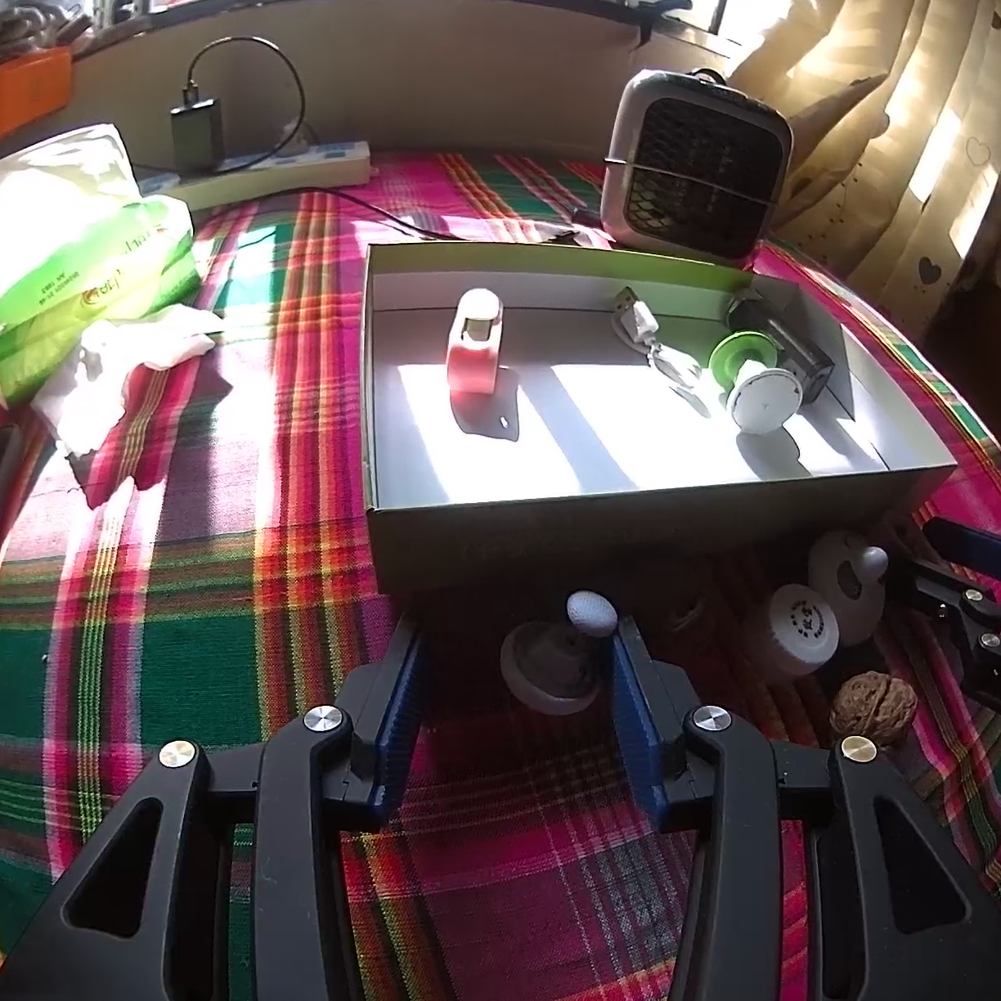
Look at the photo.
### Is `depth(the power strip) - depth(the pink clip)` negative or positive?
Positive

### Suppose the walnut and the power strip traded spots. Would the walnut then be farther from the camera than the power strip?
Yes

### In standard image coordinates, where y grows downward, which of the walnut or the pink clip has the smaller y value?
The pink clip

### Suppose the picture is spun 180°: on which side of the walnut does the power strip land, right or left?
Right

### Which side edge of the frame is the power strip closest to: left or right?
Left

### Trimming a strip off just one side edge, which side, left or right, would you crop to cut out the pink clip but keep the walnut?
Left

